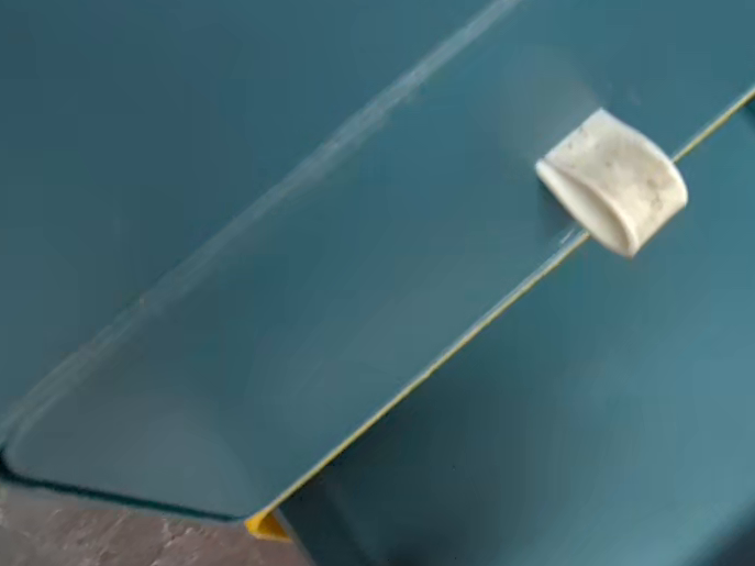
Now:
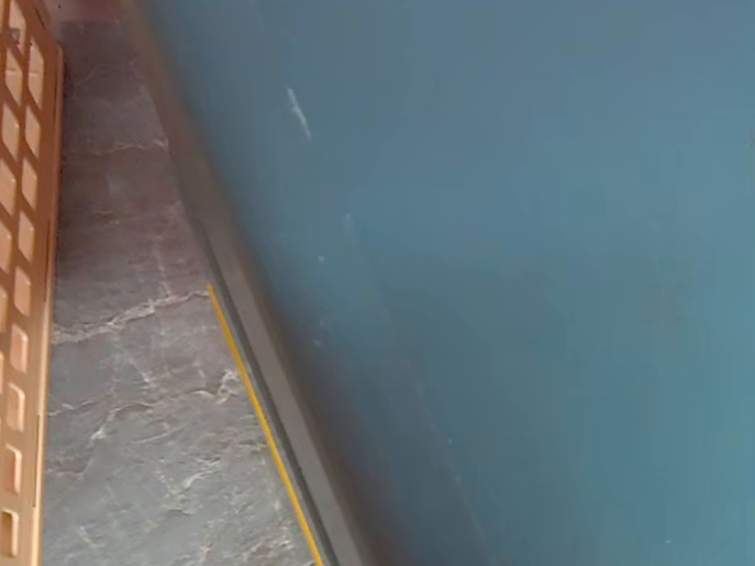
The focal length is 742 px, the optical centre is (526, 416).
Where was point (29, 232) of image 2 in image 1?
out of view
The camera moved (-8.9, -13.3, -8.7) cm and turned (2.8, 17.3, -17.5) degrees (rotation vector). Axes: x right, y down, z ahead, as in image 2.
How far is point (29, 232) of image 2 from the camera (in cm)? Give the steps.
Same point in image 1: out of view, so can't triangulate
Depth ~ 27.9 cm
